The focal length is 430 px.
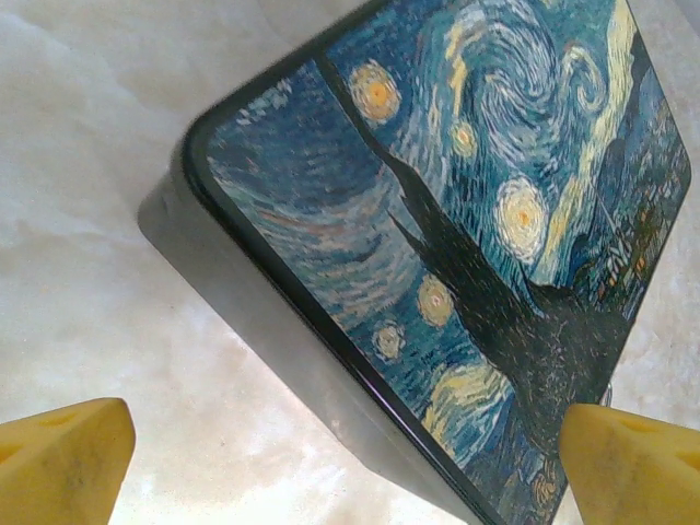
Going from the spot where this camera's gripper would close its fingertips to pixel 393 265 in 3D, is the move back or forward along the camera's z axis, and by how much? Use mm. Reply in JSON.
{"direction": "forward", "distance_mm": 29}

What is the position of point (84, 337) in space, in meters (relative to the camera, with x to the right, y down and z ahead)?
(-0.092, 0.025, 0.152)

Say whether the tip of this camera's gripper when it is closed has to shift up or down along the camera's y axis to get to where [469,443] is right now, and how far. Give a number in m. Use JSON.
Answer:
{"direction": "down", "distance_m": 0.022}

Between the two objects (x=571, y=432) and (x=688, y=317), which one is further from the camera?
(x=688, y=317)

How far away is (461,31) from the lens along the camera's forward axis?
0.474 feet

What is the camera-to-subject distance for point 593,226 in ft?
0.605

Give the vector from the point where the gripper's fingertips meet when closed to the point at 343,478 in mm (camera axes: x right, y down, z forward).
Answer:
(0, 69, 114)

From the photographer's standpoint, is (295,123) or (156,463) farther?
(156,463)

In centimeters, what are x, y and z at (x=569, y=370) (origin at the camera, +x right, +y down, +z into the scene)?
(8.9, 4.1, 16.9)

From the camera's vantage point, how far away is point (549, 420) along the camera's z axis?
0.159m

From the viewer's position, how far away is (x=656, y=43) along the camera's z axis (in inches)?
17.73

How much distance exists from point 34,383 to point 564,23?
24.8cm

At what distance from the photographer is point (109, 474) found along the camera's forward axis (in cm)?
8.7

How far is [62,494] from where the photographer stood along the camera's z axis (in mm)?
73

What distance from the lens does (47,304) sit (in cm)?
14.7

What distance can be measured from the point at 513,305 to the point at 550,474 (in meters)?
0.065

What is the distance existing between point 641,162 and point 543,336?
4.79 inches

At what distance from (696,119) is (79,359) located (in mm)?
653

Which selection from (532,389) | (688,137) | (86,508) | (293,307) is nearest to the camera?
(86,508)

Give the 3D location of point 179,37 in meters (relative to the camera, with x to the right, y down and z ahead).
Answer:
(-0.068, -0.095, 0.177)

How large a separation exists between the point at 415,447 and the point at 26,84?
0.577ft

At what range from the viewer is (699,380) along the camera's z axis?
0.459 metres

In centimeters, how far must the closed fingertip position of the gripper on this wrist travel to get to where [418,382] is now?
3.8

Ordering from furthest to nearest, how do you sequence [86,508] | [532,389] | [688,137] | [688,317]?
1. [688,137]
2. [688,317]
3. [532,389]
4. [86,508]

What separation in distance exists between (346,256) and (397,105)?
0.049 m

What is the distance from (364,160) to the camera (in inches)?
4.70
